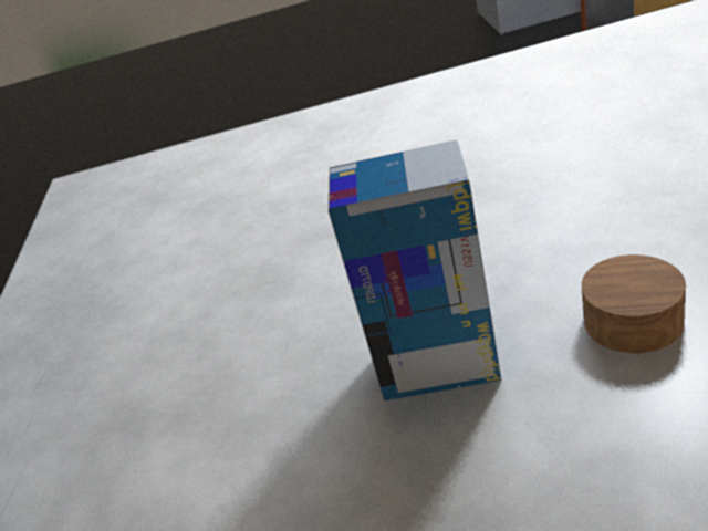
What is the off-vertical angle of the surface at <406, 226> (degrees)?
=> 0
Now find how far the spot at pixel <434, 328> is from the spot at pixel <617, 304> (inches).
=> 4.1
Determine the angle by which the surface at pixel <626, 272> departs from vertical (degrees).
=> 90
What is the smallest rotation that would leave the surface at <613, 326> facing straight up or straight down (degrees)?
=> 90
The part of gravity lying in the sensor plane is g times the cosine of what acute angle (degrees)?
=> 34
